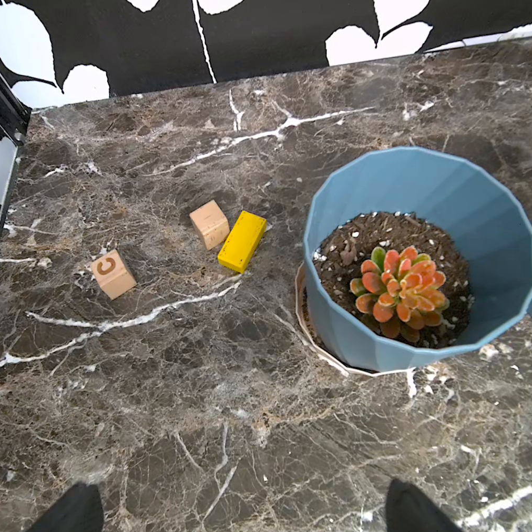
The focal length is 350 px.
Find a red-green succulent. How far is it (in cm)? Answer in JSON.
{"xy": [396, 290], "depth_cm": 23.8}
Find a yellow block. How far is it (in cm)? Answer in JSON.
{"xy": [235, 255], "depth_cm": 35.6}
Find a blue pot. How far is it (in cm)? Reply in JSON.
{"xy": [417, 181], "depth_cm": 26.2}
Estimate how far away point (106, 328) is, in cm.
35.6
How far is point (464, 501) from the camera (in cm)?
26.8
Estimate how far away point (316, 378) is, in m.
0.315
